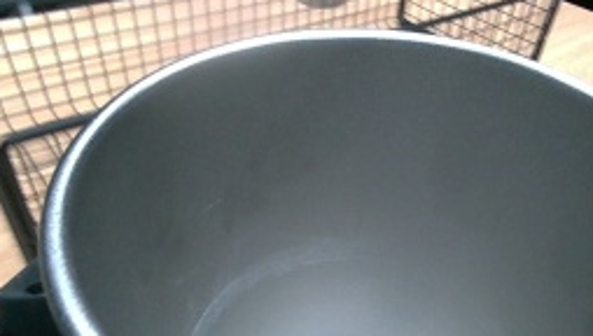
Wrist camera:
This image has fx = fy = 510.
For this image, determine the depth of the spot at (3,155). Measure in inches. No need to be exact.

Roughly 7 inches.

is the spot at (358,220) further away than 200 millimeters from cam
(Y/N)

N

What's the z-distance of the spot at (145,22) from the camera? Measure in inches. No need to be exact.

Depth: 18 inches.

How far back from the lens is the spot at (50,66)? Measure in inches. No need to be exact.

I'd say 15 inches.

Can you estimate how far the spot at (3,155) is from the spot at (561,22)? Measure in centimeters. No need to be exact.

52 centimeters

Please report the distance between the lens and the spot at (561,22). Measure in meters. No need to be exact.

Roughly 0.51 meters from the viewpoint.

